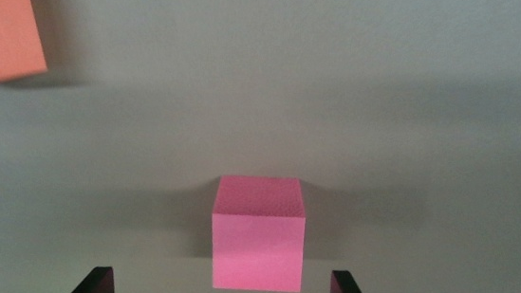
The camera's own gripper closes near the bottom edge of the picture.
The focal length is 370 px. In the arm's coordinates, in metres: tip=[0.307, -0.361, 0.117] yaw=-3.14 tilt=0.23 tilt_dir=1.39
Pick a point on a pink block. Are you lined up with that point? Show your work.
Pink block: pixel (259, 233)
Going straight down, the gripper lands at: (234, 213)
Error right in the image ~ 0.016 m
Error up in the image ~ -0.012 m
Image right, in the arm's axes = (cos(yaw), sin(yaw)) = (cos(-3.14), sin(-3.14)) = (-1.000, -0.002)
Image up, in the arm's axes = (-sin(yaw), cos(yaw)) = (0.002, -1.000)
Move = error right * image right + error up * image up = 0.016 * (-1.000, -0.002) + (-0.012) * (0.002, -1.000) = (-0.016, 0.012) m
New position = tip + move = (0.307, -0.361) + (-0.016, 0.012) = (0.291, -0.349) m
Distance to move = sqrt((-0.016)**2 + 0.012**2) = 0.02000 m
Lined up (within 0.02 m)? 0.02000 >= 0.02, so no
